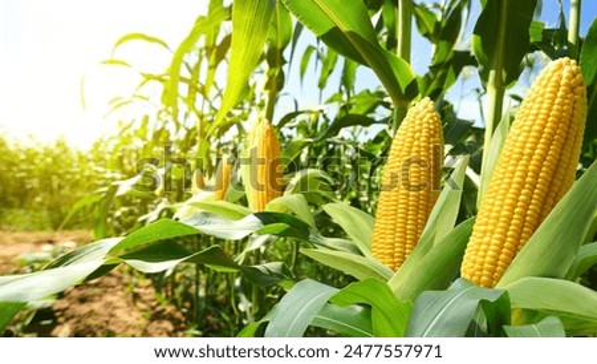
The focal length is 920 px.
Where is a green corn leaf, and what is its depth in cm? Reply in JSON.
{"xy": [437, 242], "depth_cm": 75.8}
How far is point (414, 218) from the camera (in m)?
0.814
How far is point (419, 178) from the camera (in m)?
0.816
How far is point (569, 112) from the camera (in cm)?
73.7
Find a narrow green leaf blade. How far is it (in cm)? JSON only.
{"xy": [451, 310], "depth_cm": 64.5}
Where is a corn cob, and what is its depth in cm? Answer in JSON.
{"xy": [530, 170], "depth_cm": 73.4}
